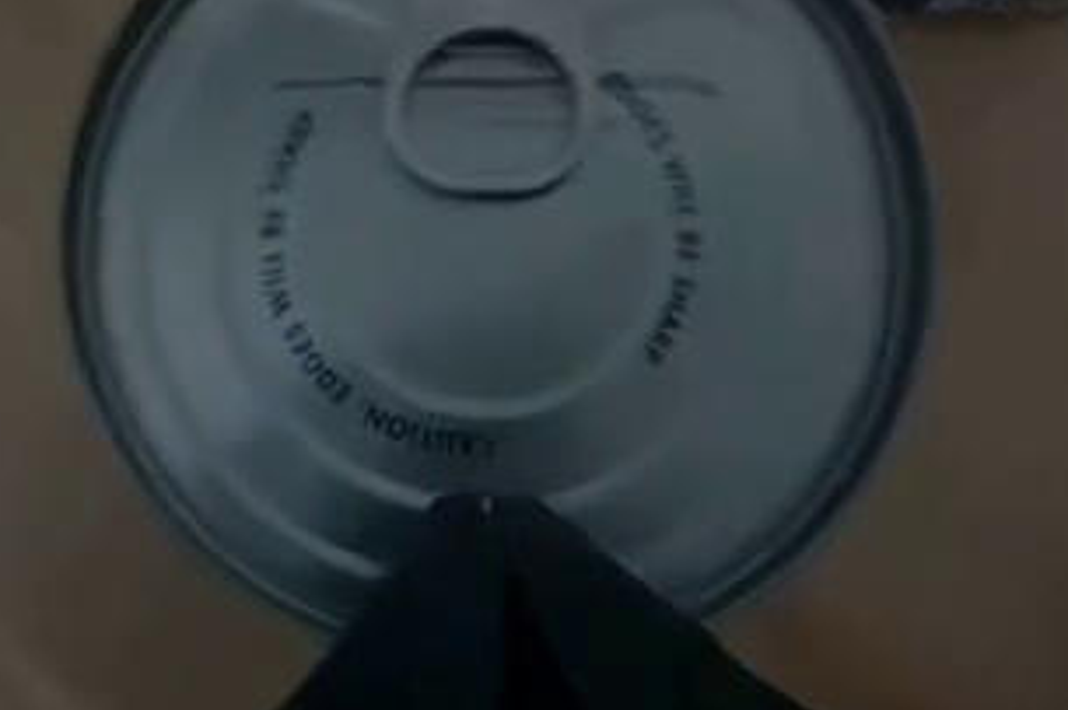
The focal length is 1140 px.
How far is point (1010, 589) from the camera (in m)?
0.14
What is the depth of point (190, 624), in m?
0.14
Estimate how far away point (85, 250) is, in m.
0.12
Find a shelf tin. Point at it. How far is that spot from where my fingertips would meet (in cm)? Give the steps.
Where the fingertips would meet: at (476, 539), depth ~ 10.9 cm
Shelf tin: at (495, 222), depth ~ 11.1 cm
Forward = object depth - fingertip depth = 11.1 - 10.9 = 0.2 cm
Right of the fingertips ~ 0.2 cm
Down from the fingertips ~ -3.1 cm
Distance = sqrt(forward**2 + right**2 + down**2) = sqrt(0.2**2 + 0.2**2 + (-3.1)**2) = 3.1 cm
